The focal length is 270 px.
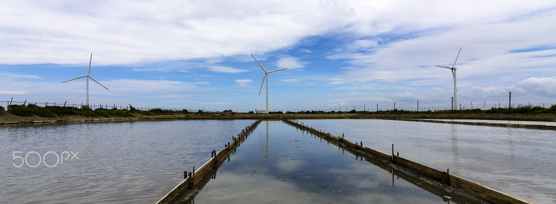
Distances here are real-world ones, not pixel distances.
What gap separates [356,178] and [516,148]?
1636 centimetres

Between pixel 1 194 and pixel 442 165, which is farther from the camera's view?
pixel 442 165

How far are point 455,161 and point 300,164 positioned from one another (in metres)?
8.79

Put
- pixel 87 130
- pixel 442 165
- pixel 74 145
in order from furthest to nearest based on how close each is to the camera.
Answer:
1. pixel 87 130
2. pixel 74 145
3. pixel 442 165

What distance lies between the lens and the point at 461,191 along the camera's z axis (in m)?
9.64

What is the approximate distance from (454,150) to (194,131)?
28976 millimetres

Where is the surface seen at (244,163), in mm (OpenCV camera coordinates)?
(-1915, 3483, 15466)

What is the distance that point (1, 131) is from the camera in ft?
104

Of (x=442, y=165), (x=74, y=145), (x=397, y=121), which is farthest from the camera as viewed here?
(x=397, y=121)

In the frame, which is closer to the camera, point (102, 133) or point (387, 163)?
point (387, 163)

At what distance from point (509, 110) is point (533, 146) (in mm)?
53277

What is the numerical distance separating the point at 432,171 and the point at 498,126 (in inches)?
1628

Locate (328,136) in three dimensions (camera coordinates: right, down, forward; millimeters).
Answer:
(5148, 3556, 28209)

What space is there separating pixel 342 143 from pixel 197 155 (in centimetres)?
1270

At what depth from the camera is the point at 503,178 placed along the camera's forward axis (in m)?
11.9

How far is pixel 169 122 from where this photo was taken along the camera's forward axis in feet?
201

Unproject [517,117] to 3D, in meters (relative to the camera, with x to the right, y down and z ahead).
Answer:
(51.13, 3.29, 59.05)

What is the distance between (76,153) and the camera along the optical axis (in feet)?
59.3

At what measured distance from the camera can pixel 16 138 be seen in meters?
25.6

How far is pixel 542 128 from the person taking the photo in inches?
1431

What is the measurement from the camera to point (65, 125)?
46.2 meters

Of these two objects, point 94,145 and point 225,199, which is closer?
point 225,199

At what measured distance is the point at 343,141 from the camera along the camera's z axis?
23.9 m
